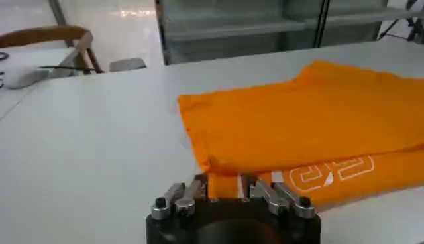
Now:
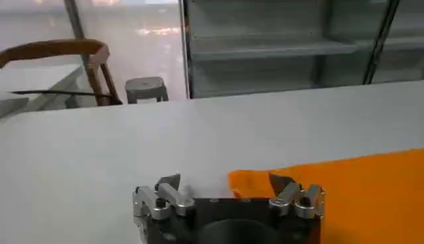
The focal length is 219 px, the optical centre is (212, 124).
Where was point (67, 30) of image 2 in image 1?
[48, 17]
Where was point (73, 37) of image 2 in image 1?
[55, 23]
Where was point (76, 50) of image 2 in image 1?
[62, 36]
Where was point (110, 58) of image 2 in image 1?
[94, 42]
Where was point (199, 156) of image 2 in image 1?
[165, 93]
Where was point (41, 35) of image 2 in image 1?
[23, 22]
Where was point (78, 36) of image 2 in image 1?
[60, 22]
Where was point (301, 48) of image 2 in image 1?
[260, 27]
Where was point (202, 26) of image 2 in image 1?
[175, 10]
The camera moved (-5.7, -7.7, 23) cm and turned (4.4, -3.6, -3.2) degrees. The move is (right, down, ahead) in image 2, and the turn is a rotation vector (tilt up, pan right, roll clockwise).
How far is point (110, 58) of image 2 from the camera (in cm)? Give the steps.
Same point in image 1: (94, 42)
Lens distortion: small
Without the rotation = (94, 42) rotated by (-4.4, 3.6, 3.2) degrees = (118, 57)
Parallax in x = 118 − 110 = 8 px, too small to triangulate
Estimated depth ≈ 158.2 cm
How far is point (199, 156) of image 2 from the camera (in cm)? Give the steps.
Same point in image 1: (165, 93)
Lens distortion: small
Without the rotation = (165, 93) rotated by (-4.4, 3.6, 3.2) degrees = (181, 108)
Parallax in y = 108 − 156 = -48 px
Pixels from centre = 108 − 124 = -16 px
Depth = (focal length × move down − pixels from centre × move ahead) ÷ parallax = (219 × (-7.7) − (-16) × 23) ÷ (-48) = (-1686.3 − (-368)) ÷ (-48) = -1318.3 ÷ (-48) = 27.5 cm
